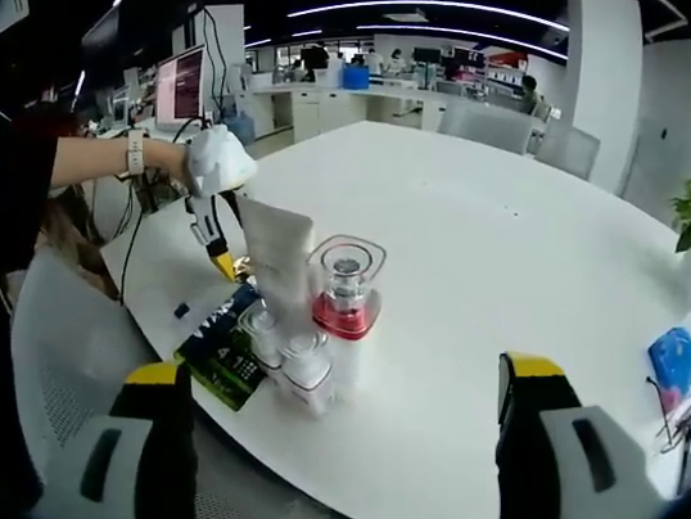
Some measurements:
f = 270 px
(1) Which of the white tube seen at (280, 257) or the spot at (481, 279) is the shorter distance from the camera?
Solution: The white tube seen at (280, 257).
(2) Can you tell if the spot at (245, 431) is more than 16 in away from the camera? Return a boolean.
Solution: False
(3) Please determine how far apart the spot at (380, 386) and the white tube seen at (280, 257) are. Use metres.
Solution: 0.171 m.
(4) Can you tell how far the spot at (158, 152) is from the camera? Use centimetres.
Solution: 25.8 cm.
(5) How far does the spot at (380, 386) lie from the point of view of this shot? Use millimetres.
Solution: 247 mm.
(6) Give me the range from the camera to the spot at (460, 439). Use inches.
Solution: 7.6 in.
